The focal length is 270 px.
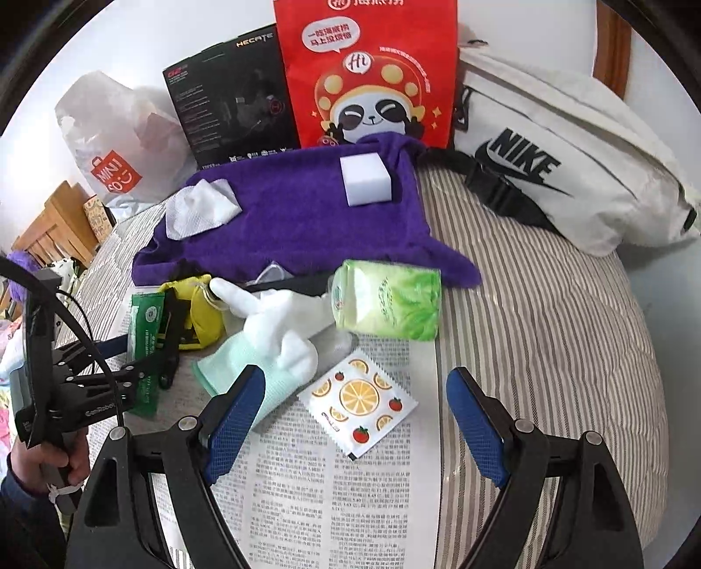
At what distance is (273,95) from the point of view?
29.6 cm

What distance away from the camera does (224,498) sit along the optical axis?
0.465 feet

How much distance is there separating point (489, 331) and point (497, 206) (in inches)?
6.62

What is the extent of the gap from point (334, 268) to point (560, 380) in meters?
0.22

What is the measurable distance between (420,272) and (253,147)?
0.37 m

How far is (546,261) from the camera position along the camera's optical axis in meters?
0.24

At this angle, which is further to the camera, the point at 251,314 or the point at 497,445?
the point at 251,314

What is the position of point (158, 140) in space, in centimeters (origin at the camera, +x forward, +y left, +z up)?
(30.7, 33.9, 26.9)

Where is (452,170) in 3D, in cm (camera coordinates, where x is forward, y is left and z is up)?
(34.1, -13.9, 18.3)

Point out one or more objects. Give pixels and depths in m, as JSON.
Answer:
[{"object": "striped cover", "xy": [547, 332], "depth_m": 0.198}, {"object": "green tissue pack", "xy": [388, 300], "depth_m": 0.188}, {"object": "purple towel", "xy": [298, 218], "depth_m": 0.295}, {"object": "white wipe", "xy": [200, 210], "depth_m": 0.298}, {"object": "white sponge block", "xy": [366, 179], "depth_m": 0.271}]

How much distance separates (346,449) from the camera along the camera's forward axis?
0.16 m

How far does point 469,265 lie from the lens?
22.2 cm

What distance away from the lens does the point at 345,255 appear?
0.711ft

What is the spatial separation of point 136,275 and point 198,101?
0.948 feet

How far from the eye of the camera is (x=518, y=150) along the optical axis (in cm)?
23.9

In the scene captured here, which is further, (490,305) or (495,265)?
(495,265)

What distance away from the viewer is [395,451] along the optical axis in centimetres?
16.0

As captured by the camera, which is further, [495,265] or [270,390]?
[495,265]
